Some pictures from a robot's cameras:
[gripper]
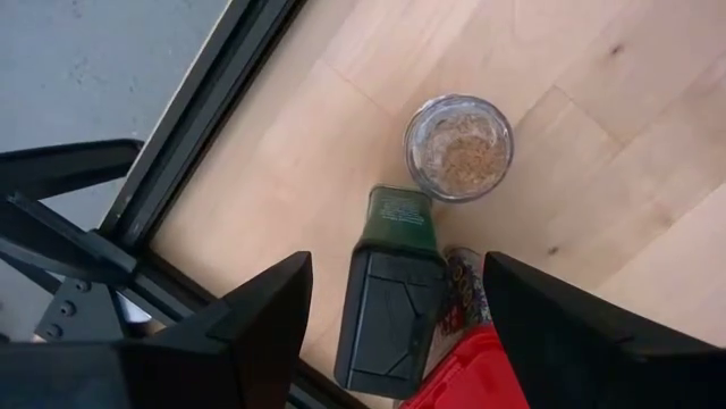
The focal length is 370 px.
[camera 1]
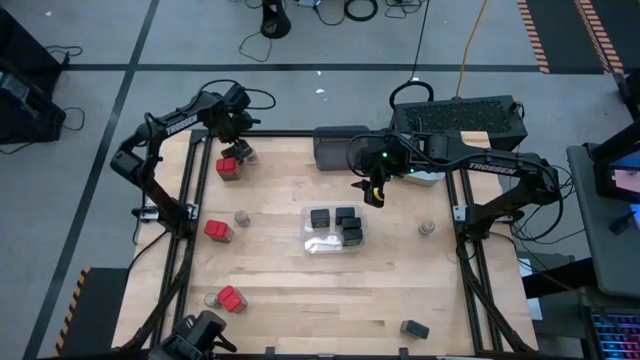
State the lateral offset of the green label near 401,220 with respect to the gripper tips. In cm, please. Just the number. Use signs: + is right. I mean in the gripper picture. 0.3
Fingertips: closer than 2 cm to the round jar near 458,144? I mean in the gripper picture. no
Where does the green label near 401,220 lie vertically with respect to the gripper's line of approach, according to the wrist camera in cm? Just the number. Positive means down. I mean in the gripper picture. -0.3
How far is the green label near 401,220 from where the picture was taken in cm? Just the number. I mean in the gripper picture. 13.9
